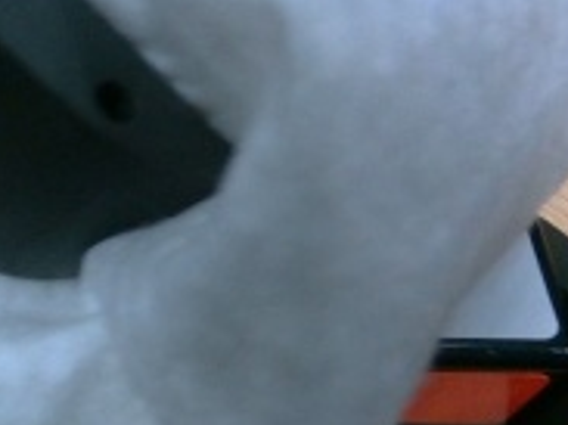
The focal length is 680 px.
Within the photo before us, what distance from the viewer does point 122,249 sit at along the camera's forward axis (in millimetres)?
40

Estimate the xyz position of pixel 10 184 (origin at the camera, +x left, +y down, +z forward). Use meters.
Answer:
(0.015, -0.002, 0.036)

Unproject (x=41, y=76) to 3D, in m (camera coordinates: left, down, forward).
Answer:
(0.012, -0.007, 0.032)

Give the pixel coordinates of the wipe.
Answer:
(342, 153)

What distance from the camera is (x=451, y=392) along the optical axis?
0.086 metres

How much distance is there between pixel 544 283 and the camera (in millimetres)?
90

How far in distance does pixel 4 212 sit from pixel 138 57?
1.2 cm

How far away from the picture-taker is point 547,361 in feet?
0.280

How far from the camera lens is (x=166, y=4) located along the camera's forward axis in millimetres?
36

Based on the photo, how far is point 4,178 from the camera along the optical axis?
0.036 meters

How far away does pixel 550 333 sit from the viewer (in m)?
0.086

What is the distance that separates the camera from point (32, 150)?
0.113 ft

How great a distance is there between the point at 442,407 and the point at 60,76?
71mm
